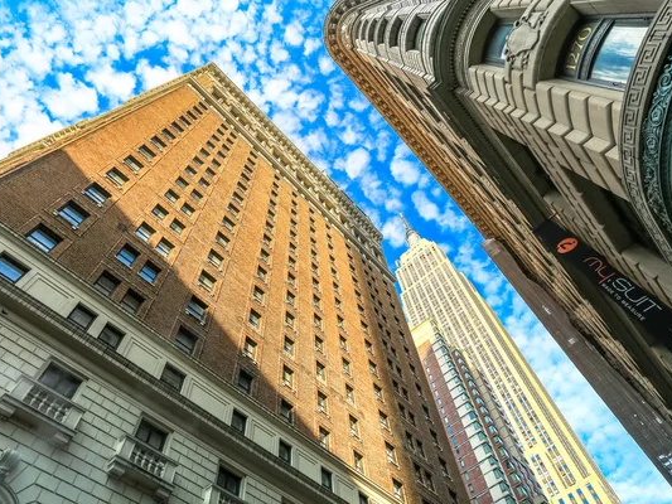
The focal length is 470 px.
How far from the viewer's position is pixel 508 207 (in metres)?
24.6

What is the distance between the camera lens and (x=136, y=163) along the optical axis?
101 ft

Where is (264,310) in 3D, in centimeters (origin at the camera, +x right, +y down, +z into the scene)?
(-453, 370, 2953)

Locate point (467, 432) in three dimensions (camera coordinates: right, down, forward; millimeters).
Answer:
(20177, 27858, 71930)

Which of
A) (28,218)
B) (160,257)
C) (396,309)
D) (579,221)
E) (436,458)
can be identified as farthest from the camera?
(396,309)

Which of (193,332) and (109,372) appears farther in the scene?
(193,332)

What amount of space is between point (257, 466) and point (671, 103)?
17890 millimetres

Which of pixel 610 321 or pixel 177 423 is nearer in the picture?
pixel 177 423

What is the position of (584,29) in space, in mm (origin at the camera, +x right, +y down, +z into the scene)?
(5587, -5006, 10495)

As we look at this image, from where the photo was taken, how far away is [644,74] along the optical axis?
7.49 meters

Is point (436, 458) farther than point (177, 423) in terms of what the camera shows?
Yes

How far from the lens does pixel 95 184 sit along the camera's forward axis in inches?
1010

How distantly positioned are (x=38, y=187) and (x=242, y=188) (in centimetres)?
2184

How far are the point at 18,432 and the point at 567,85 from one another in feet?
53.6

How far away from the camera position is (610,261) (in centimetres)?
1534

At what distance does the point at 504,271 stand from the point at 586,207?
33.8 meters

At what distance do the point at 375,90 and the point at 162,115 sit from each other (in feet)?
64.6

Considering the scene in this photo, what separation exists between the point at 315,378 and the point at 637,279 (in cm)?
1909

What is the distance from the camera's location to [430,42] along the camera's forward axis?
54.4 feet

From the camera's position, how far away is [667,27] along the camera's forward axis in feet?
23.6

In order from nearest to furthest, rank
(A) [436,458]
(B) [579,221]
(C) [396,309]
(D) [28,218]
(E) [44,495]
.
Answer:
(E) [44,495], (B) [579,221], (D) [28,218], (A) [436,458], (C) [396,309]

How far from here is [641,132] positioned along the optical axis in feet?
25.0

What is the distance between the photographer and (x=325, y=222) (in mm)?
57635
